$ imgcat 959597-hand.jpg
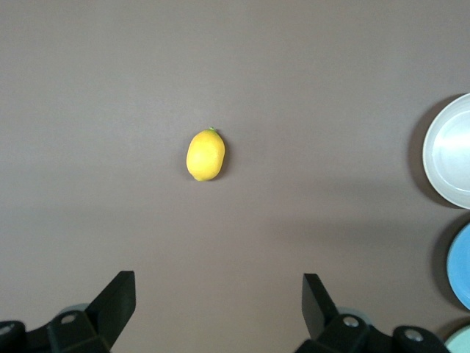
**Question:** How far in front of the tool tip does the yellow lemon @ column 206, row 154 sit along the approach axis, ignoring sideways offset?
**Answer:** Roughly 12.2in.

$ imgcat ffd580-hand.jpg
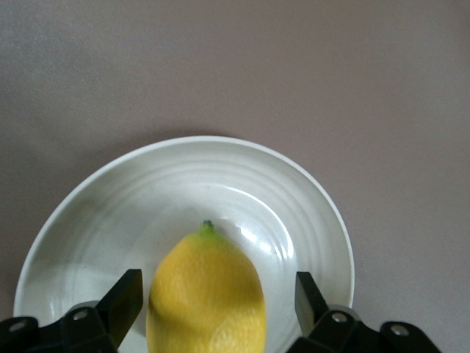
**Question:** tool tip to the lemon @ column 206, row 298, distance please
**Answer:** Roughly 1.3in.

